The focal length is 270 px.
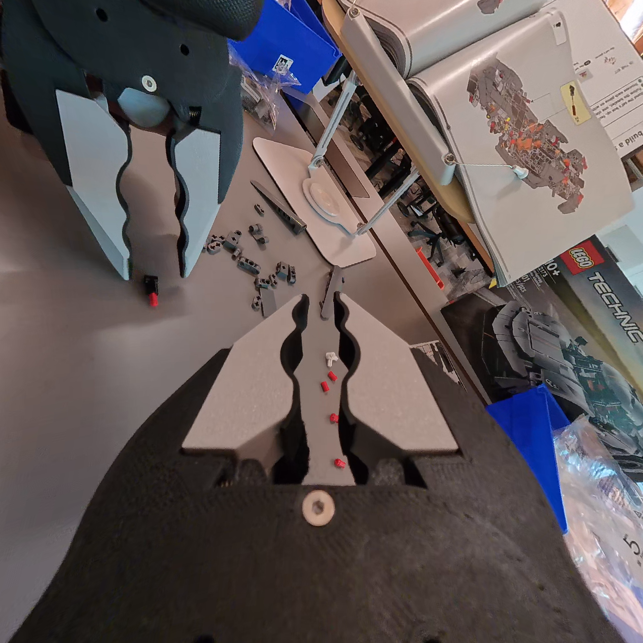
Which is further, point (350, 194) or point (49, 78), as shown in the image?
point (350, 194)

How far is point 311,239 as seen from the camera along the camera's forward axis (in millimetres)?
375

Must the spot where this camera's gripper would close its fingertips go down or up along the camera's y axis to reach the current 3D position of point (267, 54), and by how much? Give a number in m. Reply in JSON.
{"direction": "up", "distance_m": 0.458}

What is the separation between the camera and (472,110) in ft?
0.926

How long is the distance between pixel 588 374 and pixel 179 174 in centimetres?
62.1

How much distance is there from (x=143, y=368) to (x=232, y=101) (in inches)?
6.66

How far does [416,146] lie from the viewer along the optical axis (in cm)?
29.7

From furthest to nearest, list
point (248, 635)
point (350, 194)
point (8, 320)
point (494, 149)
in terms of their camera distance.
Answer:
1. point (350, 194)
2. point (494, 149)
3. point (8, 320)
4. point (248, 635)

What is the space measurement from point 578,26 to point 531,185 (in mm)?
213

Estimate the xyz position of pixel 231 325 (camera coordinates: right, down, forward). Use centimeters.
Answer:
(-7.8, 0.3, 23.2)

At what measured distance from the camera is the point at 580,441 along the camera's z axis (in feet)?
1.300

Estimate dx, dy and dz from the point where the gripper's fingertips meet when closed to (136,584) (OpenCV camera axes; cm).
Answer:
(-2.8, 5.4, -11.2)

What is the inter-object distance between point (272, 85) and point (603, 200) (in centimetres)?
49.5

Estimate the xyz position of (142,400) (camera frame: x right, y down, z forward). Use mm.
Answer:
(-111, 49, 167)

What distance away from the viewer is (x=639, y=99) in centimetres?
32.0

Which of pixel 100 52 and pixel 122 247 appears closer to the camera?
pixel 100 52

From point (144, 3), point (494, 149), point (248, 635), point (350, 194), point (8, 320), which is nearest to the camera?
point (248, 635)

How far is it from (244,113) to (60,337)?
1.357 feet

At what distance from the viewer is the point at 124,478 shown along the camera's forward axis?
5.7 cm

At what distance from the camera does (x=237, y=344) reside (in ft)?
0.314

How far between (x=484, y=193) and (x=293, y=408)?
329 mm

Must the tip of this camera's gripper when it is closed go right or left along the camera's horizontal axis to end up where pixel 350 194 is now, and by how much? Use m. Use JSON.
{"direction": "right", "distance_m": 0.058}

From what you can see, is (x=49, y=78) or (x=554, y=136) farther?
(x=554, y=136)

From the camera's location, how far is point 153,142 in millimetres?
264

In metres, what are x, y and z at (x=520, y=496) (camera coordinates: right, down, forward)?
(0.041, 0.036, 0.055)

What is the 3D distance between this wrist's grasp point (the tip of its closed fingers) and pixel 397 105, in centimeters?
27.4

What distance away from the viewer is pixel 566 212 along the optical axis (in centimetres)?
30.6
